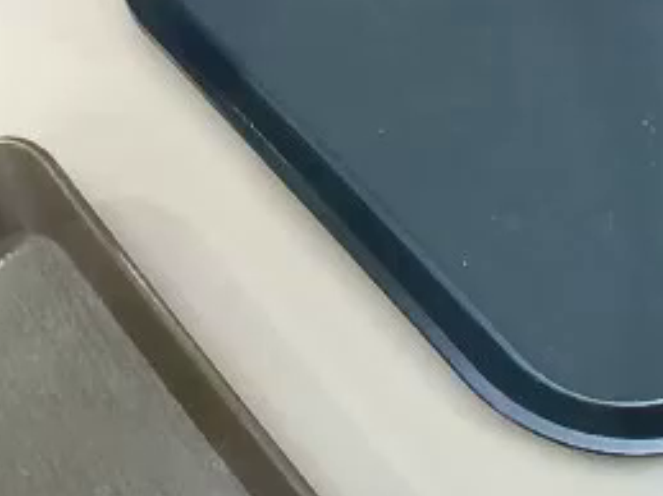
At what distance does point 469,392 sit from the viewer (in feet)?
0.797

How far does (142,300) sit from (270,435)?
56 mm

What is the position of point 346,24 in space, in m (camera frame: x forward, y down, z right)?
(0.281, -0.069, 0.004)

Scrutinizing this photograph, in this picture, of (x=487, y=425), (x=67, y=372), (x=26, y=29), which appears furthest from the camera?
(x=26, y=29)

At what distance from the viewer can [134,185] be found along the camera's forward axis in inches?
11.18

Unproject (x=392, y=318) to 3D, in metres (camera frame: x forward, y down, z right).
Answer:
(0.253, 0.019, 0.017)

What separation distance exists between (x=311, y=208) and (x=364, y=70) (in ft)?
0.152

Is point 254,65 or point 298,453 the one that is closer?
point 298,453

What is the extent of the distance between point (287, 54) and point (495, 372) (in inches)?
4.57

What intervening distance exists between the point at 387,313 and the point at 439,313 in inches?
0.57

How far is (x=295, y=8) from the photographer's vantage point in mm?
287

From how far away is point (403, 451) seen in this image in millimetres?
242

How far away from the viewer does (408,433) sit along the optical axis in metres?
0.243

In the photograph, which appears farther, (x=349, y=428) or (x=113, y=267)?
(x=113, y=267)

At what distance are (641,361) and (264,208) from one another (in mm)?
115

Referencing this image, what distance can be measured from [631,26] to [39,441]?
0.701 feet

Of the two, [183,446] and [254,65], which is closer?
[183,446]

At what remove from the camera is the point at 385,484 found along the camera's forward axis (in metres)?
0.240

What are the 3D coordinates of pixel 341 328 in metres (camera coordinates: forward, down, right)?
(0.256, 0.022, 0.003)

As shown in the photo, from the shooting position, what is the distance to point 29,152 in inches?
10.61

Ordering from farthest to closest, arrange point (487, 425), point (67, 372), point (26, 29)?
1. point (26, 29)
2. point (67, 372)
3. point (487, 425)

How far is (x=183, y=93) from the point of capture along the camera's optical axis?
0.290 m

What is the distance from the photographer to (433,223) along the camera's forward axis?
257mm
